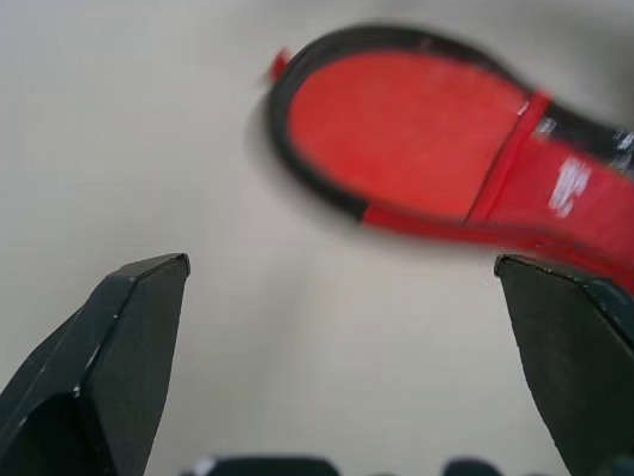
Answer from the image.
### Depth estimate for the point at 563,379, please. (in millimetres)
approximately 78 millimetres

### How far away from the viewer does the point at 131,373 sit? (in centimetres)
approximately 6.9 centimetres

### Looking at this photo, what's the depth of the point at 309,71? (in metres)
approximately 0.312 metres

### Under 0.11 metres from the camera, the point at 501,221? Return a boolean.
false

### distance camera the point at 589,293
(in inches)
approximately 2.9 inches

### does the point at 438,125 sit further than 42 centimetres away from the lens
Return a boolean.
false

